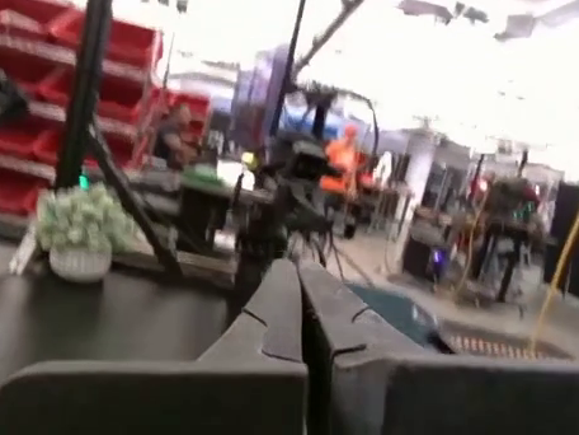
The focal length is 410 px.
In reality, the potted plant is 14.9 cm wide.
The camera depth at the potted plant is 63.5 cm.
